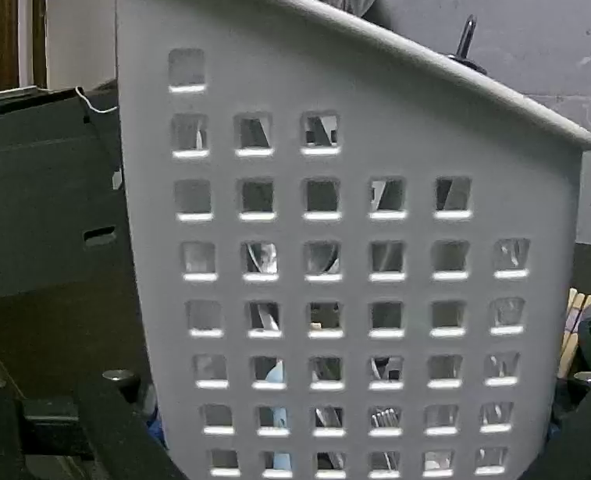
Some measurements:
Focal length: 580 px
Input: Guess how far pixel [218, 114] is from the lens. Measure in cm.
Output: I'd estimate 8.8 cm.
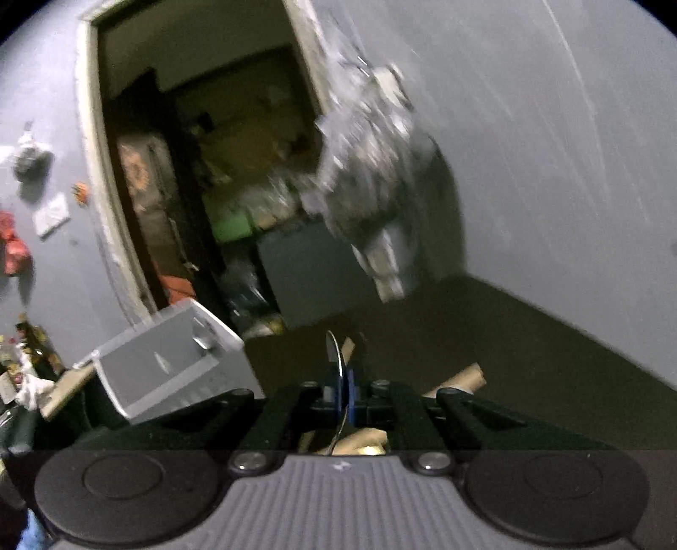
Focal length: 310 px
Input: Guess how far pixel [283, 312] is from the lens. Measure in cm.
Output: I'd estimate 126.0 cm.
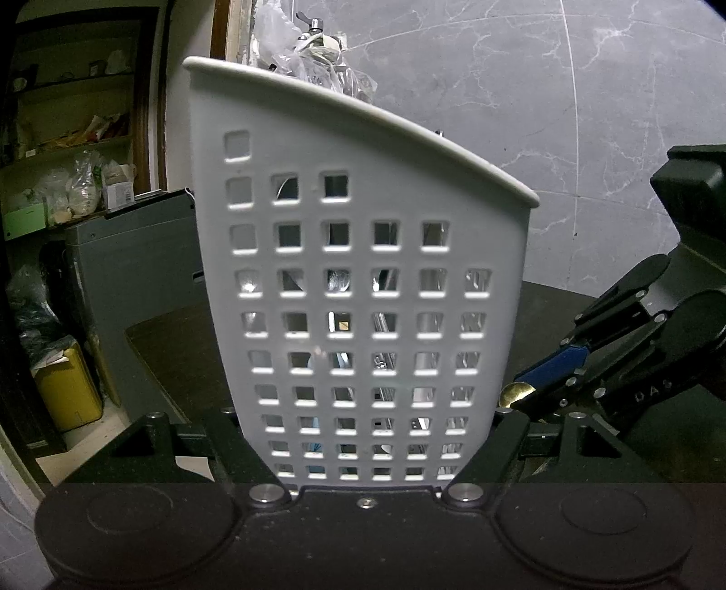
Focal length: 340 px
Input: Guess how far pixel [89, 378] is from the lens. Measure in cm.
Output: I'd estimate 105.5 cm.
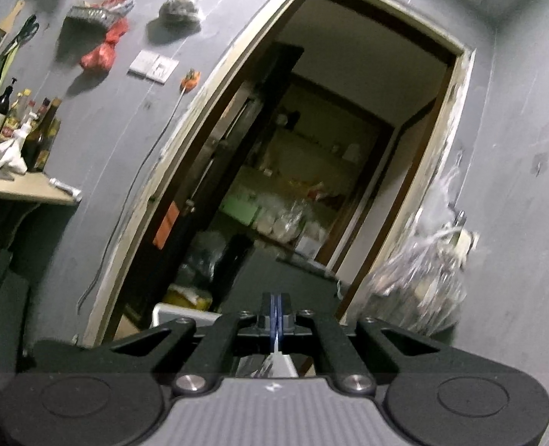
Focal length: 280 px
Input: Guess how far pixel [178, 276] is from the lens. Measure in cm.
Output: I'd estimate 159.7 cm.
